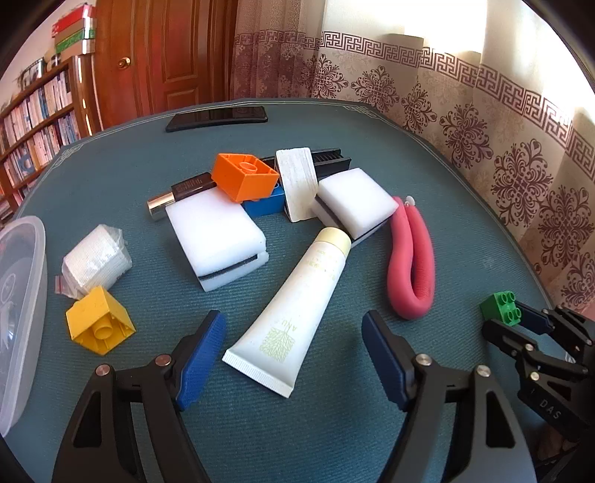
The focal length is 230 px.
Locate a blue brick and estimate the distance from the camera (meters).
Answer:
(264, 204), 0.164 meters

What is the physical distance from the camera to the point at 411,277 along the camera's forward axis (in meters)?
0.139

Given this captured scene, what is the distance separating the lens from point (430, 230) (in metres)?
0.184

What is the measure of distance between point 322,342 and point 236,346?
4.7 centimetres

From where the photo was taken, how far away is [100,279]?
99 mm

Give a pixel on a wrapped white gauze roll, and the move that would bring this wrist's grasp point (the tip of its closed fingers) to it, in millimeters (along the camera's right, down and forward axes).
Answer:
[97, 262], offset (-114, -30, -34)

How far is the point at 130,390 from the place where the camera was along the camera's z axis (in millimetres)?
55

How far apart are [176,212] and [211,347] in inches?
3.36

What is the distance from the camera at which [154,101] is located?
830 millimetres

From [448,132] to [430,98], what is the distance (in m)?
0.072

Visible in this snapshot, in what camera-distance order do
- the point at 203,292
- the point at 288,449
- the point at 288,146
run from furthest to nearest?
the point at 288,146 > the point at 203,292 > the point at 288,449

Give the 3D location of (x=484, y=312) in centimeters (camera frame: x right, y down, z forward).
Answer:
(15.5, 4.8, 13.2)

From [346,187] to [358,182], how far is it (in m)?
0.013

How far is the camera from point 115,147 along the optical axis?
25.1 cm

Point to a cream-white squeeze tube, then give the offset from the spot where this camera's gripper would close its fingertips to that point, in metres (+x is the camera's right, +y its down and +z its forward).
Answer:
(294, 308), offset (0.001, -0.008, -0.020)

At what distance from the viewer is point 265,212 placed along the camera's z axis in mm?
170

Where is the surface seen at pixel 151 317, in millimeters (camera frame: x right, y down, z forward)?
(-84, 38, 113)

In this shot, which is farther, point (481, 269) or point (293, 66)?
point (293, 66)

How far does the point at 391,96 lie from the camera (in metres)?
0.412

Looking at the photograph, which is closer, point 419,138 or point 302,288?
point 302,288
